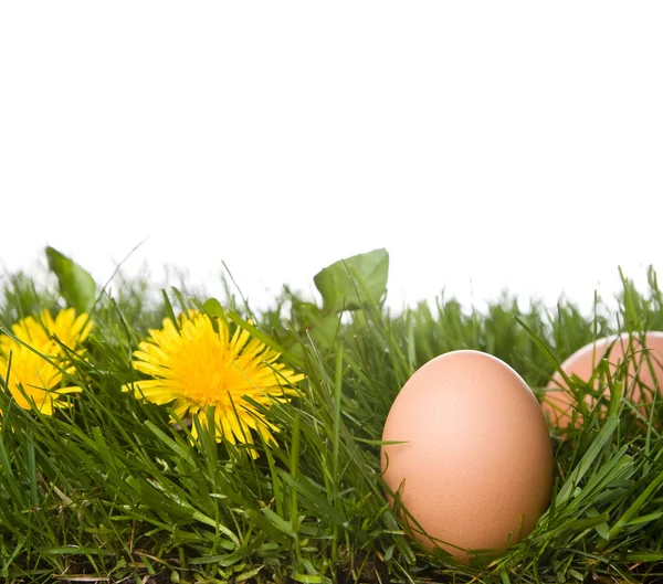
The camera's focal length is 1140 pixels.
(1) How far does the camera sit from the brown egg at (467, 453)?
A. 20.1 inches
B. 11.4 inches
Solution: B
(2) How far does the camera sit from the green leaf at (354, 280)?
A. 9.0 inches
B. 5.8 inches
C. 14.1 inches
Solution: C
(3) How far does the camera sit from the yellow dandelion flower at (213, 375)?
A. 22.9 inches
B. 42.5 inches
C. 12.3 inches
D. 78.8 inches
Solution: C
(4) Can I get the width of the yellow dandelion flower at (213, 375)?
A. 1.2 inches
B. 2.5 inches
C. 0.8 inches
D. 1.7 inches
Solution: D
(5) Before the grasp: does the brown egg at (467, 453) fit within a 0.7 inches grip aperture?
A. No
B. Yes
Solution: A
